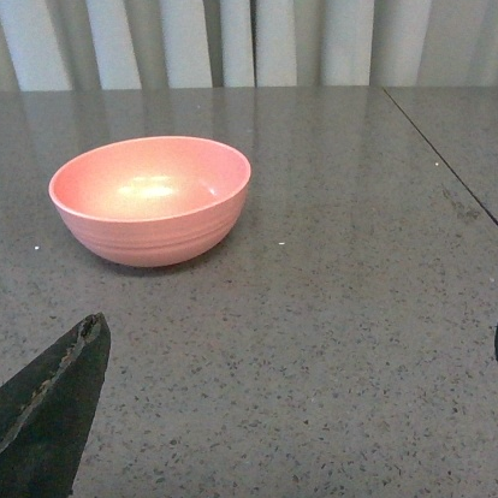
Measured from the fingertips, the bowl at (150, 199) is 31.9 centimetres away.
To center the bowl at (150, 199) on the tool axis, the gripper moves 9.2 centimetres left and 12.0 centimetres down.
